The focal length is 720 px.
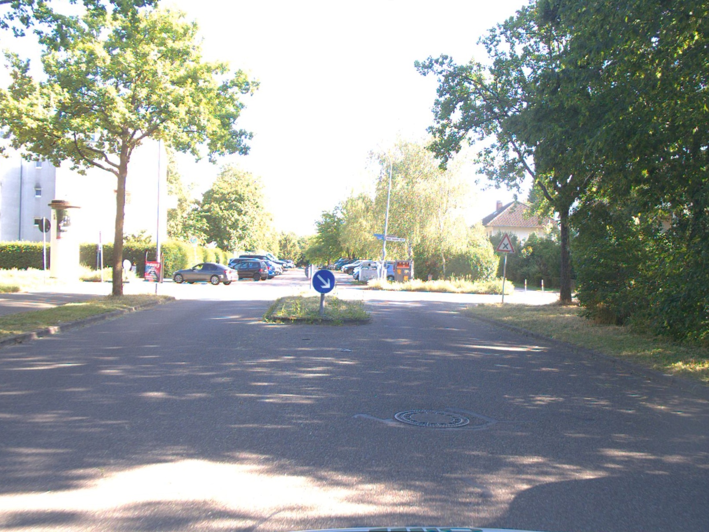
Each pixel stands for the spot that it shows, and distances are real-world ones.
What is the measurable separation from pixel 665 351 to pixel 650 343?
955 millimetres

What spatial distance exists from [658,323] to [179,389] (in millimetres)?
9799

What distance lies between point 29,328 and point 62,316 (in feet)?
11.3

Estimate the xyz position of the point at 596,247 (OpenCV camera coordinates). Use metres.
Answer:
(6.10, -0.45, 17.80)

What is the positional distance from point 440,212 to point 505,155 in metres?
22.3

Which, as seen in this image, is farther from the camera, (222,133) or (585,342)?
(222,133)

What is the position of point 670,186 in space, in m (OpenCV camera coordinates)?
(5.63, -1.34, 12.48)

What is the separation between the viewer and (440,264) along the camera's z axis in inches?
2084

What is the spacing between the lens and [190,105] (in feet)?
75.7

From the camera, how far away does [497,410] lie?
7783mm

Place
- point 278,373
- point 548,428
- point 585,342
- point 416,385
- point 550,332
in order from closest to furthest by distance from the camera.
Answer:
1. point 548,428
2. point 416,385
3. point 278,373
4. point 585,342
5. point 550,332

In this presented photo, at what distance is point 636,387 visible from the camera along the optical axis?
9683 mm

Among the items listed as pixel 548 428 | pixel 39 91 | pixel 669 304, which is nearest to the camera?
pixel 548 428

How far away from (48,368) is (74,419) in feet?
12.5

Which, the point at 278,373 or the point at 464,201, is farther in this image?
the point at 464,201

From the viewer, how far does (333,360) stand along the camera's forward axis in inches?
443

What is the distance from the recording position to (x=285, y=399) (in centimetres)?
809

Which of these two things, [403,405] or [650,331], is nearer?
[403,405]

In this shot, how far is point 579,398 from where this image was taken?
861 centimetres

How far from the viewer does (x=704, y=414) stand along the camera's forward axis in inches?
313

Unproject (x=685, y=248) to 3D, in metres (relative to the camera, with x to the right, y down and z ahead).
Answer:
(6.01, -0.30, 12.73)

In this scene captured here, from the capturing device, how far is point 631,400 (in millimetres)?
8660

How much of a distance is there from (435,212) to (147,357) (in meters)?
39.9
